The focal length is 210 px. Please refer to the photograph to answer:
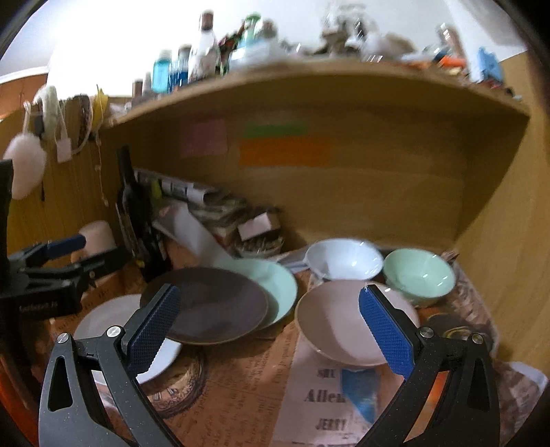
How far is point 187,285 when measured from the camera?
1.115 ft

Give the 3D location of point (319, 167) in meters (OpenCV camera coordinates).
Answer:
(0.099, -0.117, 0.409)

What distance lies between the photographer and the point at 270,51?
0.159 meters

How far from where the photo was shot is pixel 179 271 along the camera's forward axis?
35.5 centimetres

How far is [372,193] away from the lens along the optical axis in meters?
0.389

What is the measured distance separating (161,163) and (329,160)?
45.6 cm

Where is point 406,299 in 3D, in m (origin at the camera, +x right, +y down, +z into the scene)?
(0.182, 0.099, 0.231)

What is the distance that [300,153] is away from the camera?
0.412 m

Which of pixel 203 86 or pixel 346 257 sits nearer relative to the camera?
pixel 203 86

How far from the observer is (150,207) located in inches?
14.43

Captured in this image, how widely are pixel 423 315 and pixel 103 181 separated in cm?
67.5

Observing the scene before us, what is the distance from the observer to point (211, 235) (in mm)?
413

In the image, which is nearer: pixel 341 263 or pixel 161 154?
pixel 341 263

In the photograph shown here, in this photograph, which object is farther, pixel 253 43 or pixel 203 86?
pixel 203 86

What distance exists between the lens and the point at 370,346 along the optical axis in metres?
0.223

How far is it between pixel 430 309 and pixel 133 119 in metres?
0.622

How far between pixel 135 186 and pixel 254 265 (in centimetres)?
27.9
